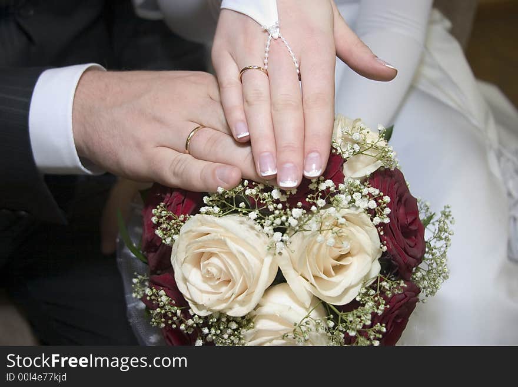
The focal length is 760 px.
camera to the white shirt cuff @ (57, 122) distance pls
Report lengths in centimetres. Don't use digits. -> sixty-three centimetres
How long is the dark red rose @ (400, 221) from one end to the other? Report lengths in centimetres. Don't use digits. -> eight centimetres
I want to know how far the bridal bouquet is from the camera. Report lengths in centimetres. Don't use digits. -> fifty centimetres
